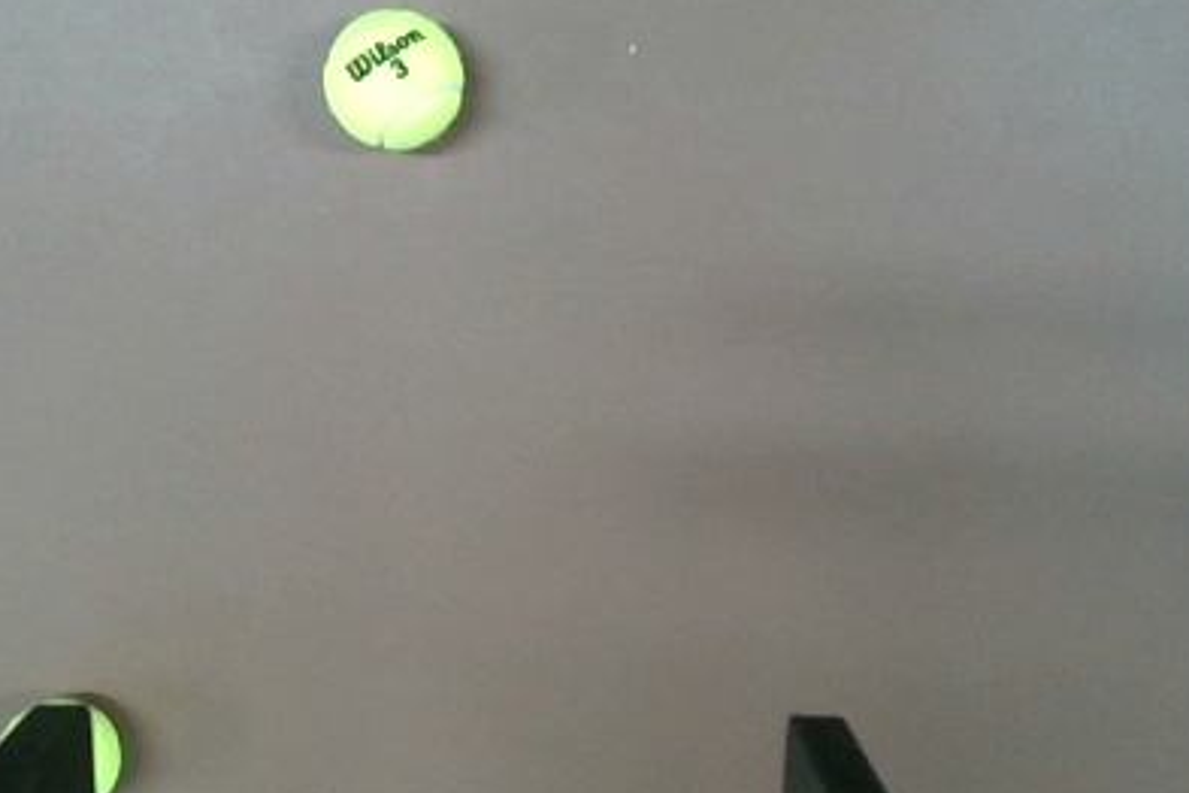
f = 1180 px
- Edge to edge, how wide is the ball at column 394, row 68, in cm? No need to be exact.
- 7 centimeters
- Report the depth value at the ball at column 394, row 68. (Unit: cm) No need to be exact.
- 56 centimeters
